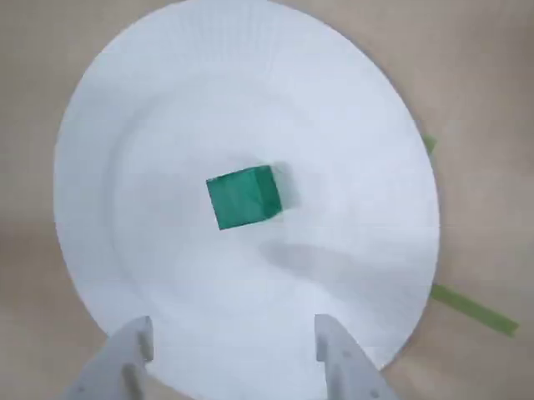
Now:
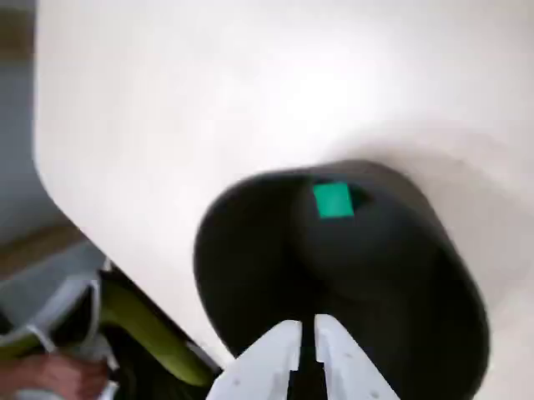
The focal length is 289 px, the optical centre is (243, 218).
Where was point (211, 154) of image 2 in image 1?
out of view
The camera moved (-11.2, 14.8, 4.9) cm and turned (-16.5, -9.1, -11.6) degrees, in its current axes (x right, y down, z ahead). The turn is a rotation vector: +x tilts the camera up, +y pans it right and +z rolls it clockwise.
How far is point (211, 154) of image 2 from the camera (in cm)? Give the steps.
In image 1: out of view, so can't triangulate
Depth by eye ≈ 29.2 cm
